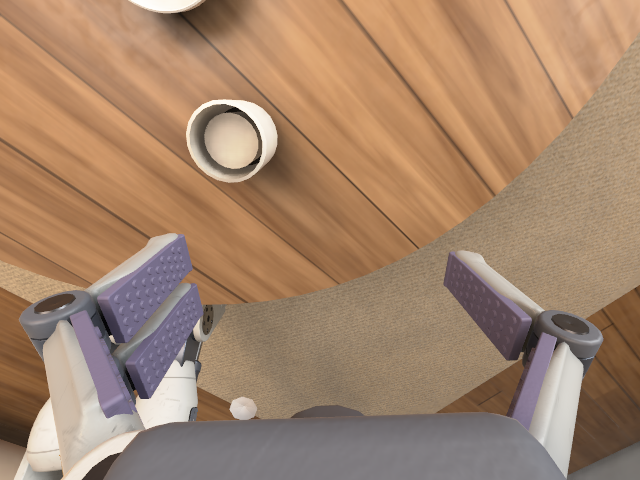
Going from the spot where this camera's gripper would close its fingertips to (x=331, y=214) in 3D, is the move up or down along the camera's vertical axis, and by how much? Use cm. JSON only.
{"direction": "up", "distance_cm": 5.5}

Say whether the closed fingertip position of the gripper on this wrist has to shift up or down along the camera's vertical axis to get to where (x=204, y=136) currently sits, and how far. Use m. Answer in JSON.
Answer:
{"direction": "up", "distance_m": 0.131}

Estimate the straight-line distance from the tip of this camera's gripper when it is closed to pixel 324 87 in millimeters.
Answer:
312

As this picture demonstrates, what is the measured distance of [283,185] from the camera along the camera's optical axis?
0.408 meters

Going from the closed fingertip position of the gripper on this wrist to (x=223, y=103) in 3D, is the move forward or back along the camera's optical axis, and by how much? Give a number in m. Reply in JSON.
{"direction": "forward", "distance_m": 0.142}

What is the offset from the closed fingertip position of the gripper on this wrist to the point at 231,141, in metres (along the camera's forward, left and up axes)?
(0.178, 0.101, 0.127)

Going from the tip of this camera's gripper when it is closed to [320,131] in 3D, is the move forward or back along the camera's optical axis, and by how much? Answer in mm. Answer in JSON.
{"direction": "forward", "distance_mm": 248}

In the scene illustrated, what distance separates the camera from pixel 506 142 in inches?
15.68

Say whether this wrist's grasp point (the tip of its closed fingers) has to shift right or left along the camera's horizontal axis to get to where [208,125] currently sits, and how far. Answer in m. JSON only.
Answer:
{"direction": "left", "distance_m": 0.123}

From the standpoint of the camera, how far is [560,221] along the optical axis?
0.947 meters

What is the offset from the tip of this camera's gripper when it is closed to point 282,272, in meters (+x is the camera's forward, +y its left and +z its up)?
(0.339, 0.065, -0.041)

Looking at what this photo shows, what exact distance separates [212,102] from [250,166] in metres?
0.112

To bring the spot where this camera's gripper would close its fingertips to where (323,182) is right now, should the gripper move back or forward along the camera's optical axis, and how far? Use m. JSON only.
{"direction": "forward", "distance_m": 0.277}

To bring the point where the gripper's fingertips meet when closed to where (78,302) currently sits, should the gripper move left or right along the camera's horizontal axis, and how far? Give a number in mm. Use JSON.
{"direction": "left", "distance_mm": 67}

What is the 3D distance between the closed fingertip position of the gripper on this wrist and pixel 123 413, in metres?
0.090

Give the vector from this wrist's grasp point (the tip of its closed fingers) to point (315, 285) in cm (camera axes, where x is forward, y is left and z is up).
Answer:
(35.3, 0.8, -6.6)

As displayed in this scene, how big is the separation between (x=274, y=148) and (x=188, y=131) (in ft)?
0.364

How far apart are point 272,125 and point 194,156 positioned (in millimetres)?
111

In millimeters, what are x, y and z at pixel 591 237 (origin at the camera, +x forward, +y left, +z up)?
(980, -974, 9)

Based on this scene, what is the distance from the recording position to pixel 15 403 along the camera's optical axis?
1.214m
